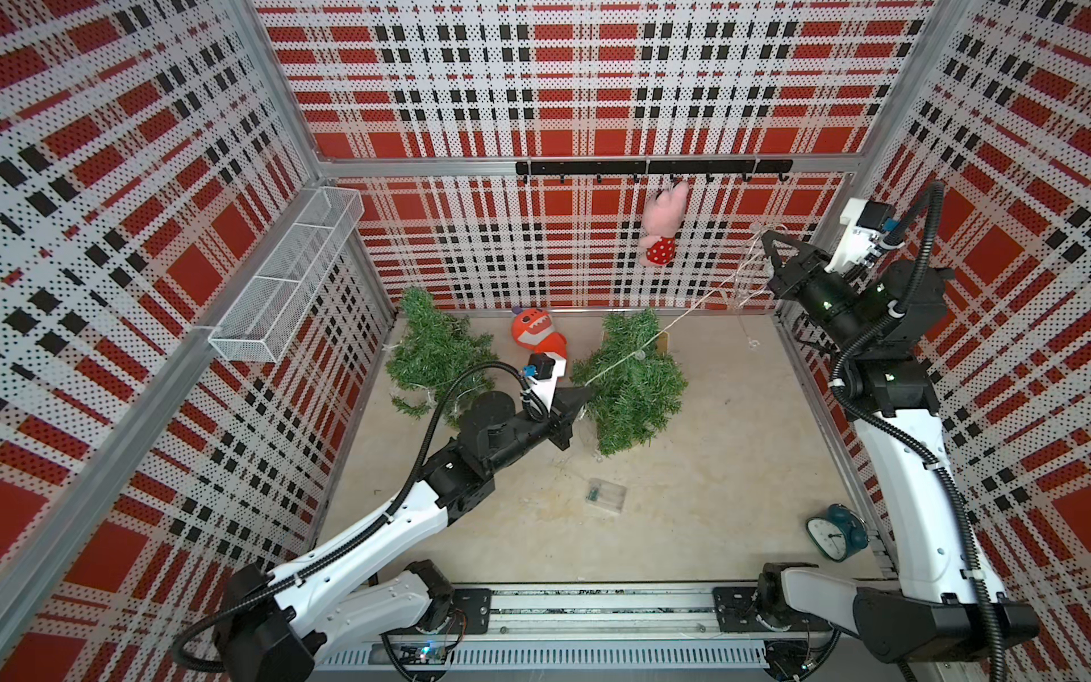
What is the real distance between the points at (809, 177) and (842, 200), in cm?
10.0
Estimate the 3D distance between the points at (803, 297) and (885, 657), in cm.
39.7
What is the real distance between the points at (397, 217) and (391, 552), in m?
0.823
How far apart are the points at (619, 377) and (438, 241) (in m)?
0.636
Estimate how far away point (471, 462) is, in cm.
56.9
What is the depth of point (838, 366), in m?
0.469
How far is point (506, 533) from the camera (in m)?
0.836
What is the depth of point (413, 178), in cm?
95.1
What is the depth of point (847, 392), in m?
0.465
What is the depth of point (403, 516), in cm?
48.7
